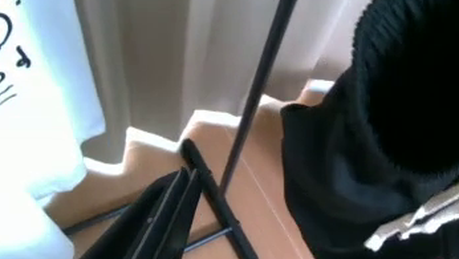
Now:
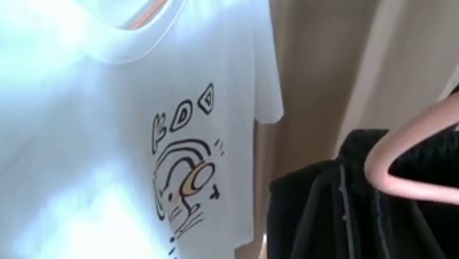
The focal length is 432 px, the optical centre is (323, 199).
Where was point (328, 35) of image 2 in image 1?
out of view
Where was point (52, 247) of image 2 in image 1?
out of view
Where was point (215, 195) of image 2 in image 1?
[24, 63]
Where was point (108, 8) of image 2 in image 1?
out of view
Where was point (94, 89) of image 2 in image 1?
out of view
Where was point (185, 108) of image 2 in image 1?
out of view
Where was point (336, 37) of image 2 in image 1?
out of view
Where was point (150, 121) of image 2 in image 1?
out of view
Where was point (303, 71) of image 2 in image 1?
out of view
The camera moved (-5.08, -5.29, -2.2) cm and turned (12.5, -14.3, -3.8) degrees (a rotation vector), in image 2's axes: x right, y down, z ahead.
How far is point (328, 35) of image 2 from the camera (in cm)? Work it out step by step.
Match in image 1: out of view, so can't triangulate
Estimated depth ≈ 70.6 cm
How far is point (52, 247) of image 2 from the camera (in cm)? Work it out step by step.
Match in image 1: out of view, so can't triangulate
Estimated depth ≈ 26.7 cm
